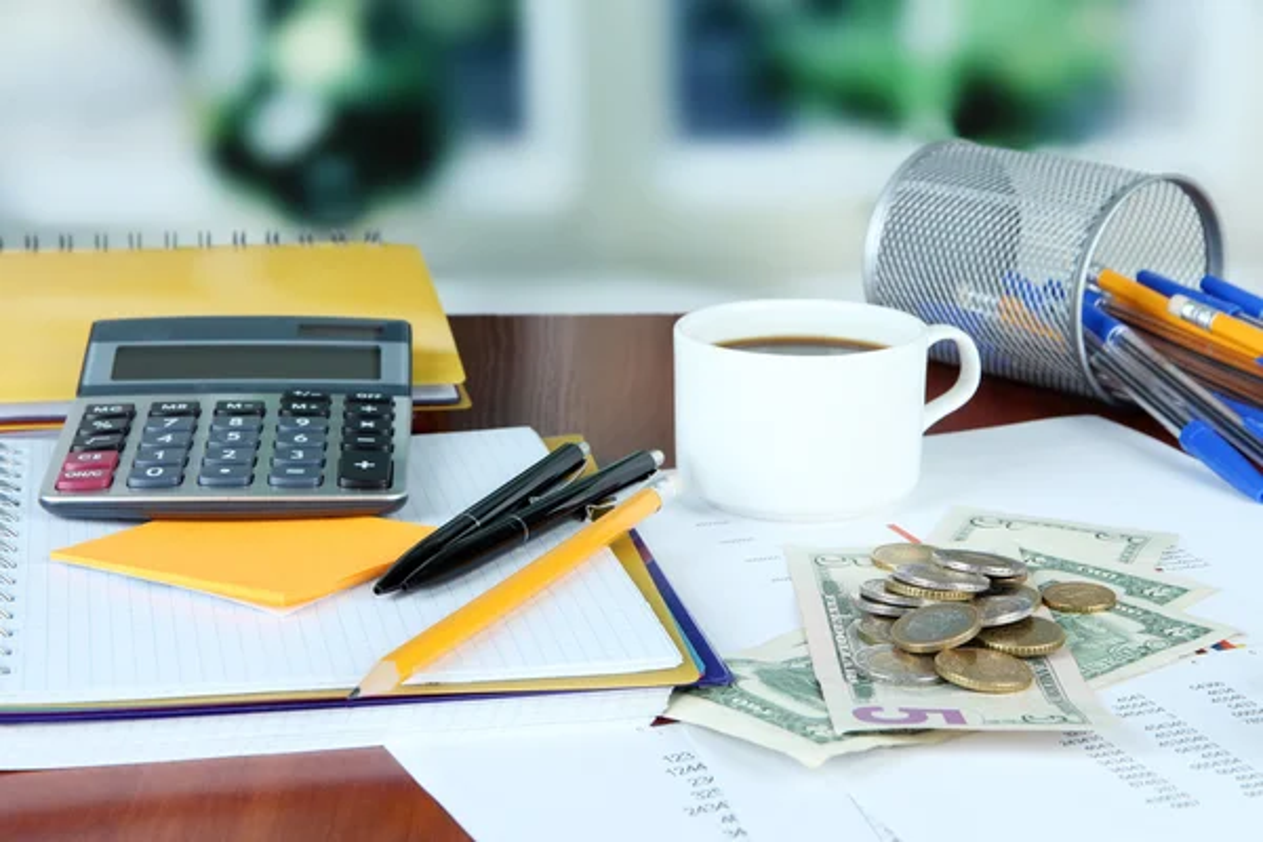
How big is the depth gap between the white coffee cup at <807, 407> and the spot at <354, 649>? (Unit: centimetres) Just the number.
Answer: 10.5
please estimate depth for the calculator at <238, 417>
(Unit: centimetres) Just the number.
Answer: 76.6
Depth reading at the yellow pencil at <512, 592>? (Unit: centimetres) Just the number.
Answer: 65.0
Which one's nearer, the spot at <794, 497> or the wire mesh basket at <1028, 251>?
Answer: spot at <794, 497>
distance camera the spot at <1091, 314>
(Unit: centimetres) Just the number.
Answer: 87.1
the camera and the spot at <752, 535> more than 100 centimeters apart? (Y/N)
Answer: N
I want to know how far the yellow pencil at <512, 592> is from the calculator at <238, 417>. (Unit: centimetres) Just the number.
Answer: 15.3
